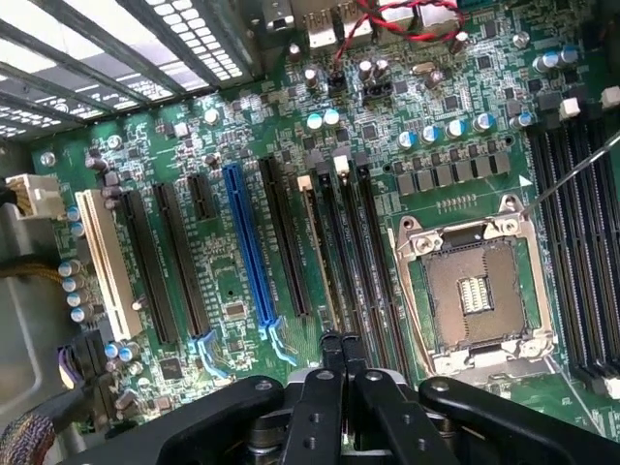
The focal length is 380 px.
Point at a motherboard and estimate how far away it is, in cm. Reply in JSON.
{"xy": [244, 222], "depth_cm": 20.8}
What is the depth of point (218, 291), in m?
0.22
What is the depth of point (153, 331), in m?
0.23
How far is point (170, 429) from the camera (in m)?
0.08
